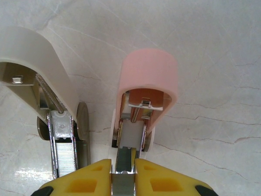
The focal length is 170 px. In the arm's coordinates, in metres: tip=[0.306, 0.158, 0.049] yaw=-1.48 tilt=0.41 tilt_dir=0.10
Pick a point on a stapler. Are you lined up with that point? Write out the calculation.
Stapler: at (148, 73)
Going straight down, the gripper lands at: (122, 168)
Offset right in the picture ≈ 0.008 m
Offset up in the picture ≈ 0.046 m
Picture right, in the arm's axes = (cos(yaw), sin(yaw)) = (cos(-1.48), sin(-1.48)) = (0.091, -0.996)
Picture up, in the arm's axes = (-sin(yaw), cos(yaw)) = (0.996, 0.091)
Move = offset right · picture right + offset up · picture up = 0.008 · (0.091, -0.996) + 0.046 · (0.996, 0.091) = (0.047, -0.004) m
Goal = tip + move = (0.306, 0.158) + (0.047, -0.004) = (0.353, 0.154) m
Distance to move = √(0.047² + (-0.004)²) = 0.047 m
Lined up (within 0.02 m)? 0.047 ≥ 0.02, so no
